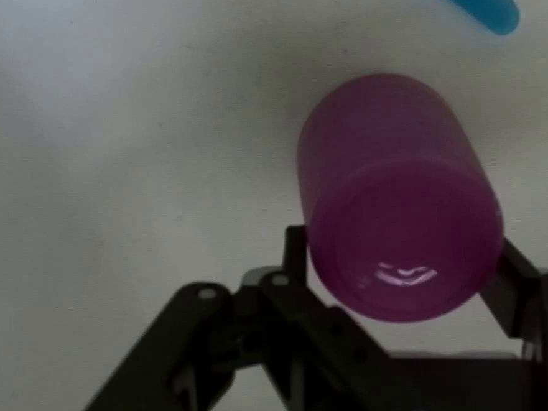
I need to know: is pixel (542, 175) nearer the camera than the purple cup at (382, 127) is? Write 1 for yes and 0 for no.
0
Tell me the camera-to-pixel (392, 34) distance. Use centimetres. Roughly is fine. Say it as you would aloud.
nineteen centimetres
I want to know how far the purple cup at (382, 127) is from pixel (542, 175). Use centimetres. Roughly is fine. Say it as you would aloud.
eleven centimetres
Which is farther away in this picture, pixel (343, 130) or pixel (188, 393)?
pixel (343, 130)
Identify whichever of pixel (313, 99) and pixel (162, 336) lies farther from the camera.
pixel (313, 99)
